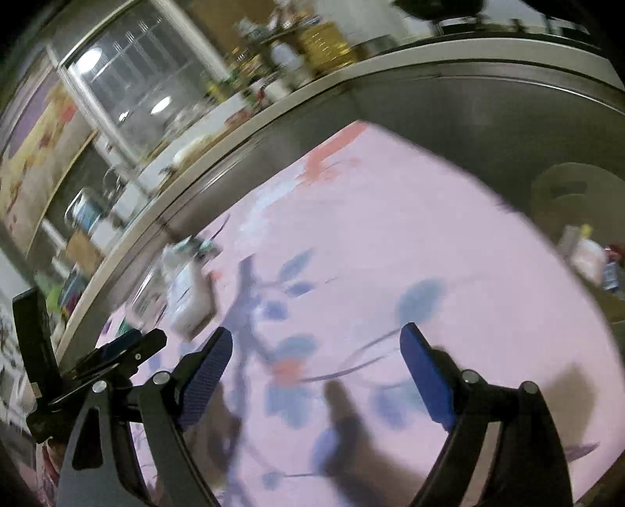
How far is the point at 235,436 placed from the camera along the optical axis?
0.16 metres

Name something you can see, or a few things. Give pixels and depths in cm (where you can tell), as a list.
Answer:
- carton [188, 296]: 25.5 cm
- beige trash bin [574, 195]

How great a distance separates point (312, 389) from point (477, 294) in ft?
0.43

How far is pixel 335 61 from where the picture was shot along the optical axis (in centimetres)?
72.8

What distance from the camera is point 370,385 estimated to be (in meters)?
0.14

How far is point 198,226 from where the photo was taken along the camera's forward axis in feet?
2.29

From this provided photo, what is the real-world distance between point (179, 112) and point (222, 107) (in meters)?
0.24

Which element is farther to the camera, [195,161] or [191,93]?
[191,93]

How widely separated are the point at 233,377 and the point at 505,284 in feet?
0.77

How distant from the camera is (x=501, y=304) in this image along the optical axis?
0.12 metres

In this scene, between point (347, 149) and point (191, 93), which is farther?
point (191, 93)

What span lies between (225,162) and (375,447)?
747mm

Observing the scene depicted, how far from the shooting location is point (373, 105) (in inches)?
24.42

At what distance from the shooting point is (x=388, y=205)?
228 mm

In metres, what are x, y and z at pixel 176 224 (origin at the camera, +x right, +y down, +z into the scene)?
(-0.434, -0.135, 0.664)

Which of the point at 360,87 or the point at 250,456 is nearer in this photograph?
the point at 250,456

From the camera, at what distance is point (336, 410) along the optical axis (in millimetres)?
139

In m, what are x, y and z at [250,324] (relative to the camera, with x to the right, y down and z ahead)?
(-0.064, 0.057, 0.229)
